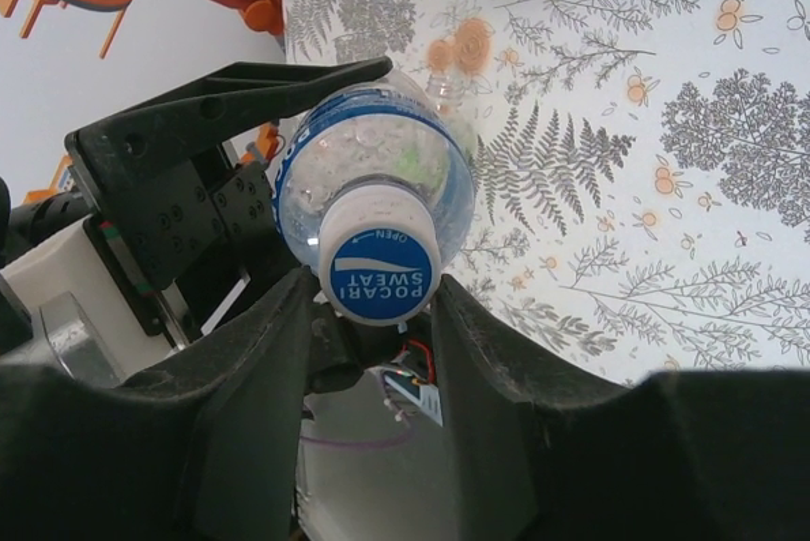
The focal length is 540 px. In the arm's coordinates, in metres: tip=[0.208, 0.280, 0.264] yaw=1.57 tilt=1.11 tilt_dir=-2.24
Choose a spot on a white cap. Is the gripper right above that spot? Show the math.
White cap: at (379, 267)
Going straight down, the gripper lands at: (778, 181)
Offset right in the picture ≈ 0.021 m (as if seen from straight overhead; perspective puts the point's pixel left of the landing spot)
Offset up in the picture ≈ 0.013 m (as if seen from straight overhead; perspective puts the point's pixel below the landing spot)
Picture right, in the arm's axes = (cos(yaw), sin(yaw)) = (cos(1.57), sin(1.57)) = (0.001, 1.000)
Picture up, in the arm's axes = (-sin(yaw), cos(yaw)) = (-1.000, 0.001)
Move = offset right * picture right + offset up * picture up = 0.021 * (0.001, 1.000) + 0.013 * (-1.000, 0.001) = (-0.013, 0.021) m
Target = tip + move = (0.208, 0.280) + (-0.013, 0.021) = (0.195, 0.301) m
Distance to move = sqrt((-0.013)^2 + 0.021^2) = 0.025 m
Lined up (within 0.02 m)? 0.025 >= 0.02, so no
